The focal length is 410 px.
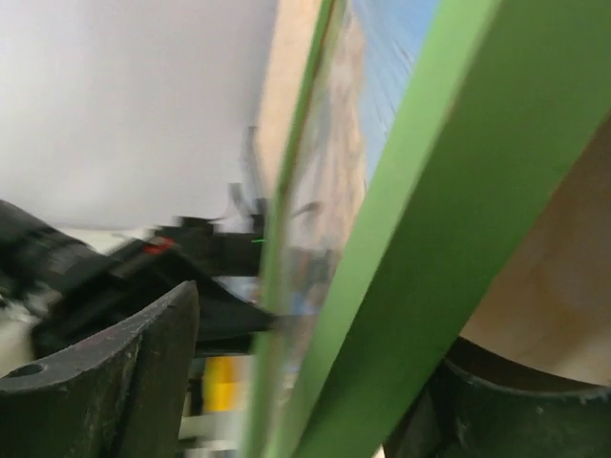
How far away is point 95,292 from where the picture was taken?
0.231m

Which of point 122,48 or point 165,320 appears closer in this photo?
point 165,320

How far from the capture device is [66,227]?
857 mm

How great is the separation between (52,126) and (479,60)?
830 millimetres

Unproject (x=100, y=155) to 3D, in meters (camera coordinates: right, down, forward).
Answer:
(-0.390, -0.141, 0.769)

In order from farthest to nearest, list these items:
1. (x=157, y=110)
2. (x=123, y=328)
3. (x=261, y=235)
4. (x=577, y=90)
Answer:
(x=157, y=110) > (x=261, y=235) > (x=123, y=328) > (x=577, y=90)

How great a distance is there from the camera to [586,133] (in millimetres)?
58

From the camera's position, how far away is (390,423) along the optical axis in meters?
0.093

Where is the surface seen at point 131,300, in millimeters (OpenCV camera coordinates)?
(-102, 41, 236)

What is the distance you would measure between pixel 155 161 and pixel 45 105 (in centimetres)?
20.5

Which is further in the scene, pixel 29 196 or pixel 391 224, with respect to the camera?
pixel 29 196

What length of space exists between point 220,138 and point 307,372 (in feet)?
2.446

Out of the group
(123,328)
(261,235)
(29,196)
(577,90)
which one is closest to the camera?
(577,90)

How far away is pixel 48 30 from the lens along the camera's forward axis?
620mm

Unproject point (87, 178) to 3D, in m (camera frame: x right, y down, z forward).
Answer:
(-0.430, -0.099, 0.794)

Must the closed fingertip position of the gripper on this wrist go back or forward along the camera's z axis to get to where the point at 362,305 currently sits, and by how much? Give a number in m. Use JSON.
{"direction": "back", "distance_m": 0.074}

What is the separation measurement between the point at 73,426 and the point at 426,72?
0.075 metres

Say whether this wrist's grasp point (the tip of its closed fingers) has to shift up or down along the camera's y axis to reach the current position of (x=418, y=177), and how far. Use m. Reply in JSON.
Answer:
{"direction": "up", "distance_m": 0.029}

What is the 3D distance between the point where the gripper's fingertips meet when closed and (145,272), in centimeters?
13.5

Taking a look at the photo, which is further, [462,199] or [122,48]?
[122,48]

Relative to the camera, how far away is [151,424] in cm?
9.3

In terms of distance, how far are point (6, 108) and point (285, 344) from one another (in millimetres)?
722

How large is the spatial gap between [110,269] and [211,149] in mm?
598

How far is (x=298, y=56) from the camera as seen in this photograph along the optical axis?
506mm

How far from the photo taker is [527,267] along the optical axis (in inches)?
5.97

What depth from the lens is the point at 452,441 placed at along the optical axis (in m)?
0.068

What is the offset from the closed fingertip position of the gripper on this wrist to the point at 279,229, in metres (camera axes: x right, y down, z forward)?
(-0.011, -0.021, 0.175)
